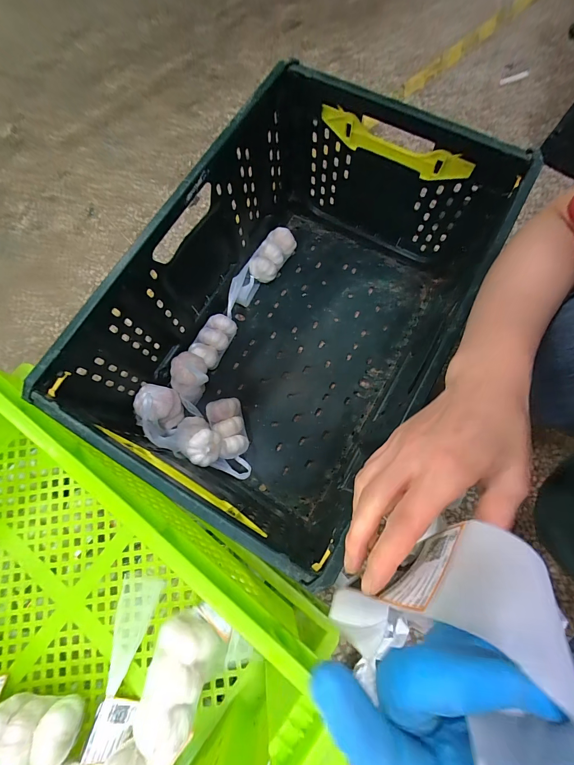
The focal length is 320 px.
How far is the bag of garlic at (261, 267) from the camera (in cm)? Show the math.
Endpoints: (291, 232), (226, 313)
Actual size ≈ 21.8 cm
Size in the image = √((291 − 226)² + (313 − 232)²) = 104 px
Distance from the camera = focal length × actual size / size in the image = 320 × 21.8 / 104 = 67.1 cm
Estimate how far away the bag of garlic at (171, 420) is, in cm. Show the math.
Endpoints: (138, 390), (214, 462)
Actual size ≈ 18.3 cm
Size in the image = √((214 − 138)² + (462 − 390)²) = 105 px
Distance from the camera = focal length × actual size / size in the image = 320 × 18.3 / 105 = 55.8 cm
